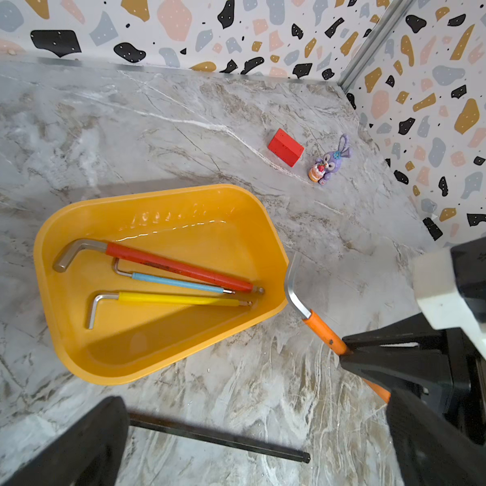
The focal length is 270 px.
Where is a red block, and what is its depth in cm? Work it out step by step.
Location: (282, 146)
Edges: (273, 137), (298, 158)
Apparent size = sqrt((298 - 273)^2 + (158 - 137)^2) = 33 px
Real size ≈ 5.7 cm
Distance from the camera = focal length * real size / apparent size = 270 * 5.7 / 33 = 46.6 cm
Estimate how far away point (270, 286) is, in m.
0.357
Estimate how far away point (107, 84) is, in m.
0.396
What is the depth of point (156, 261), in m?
0.314
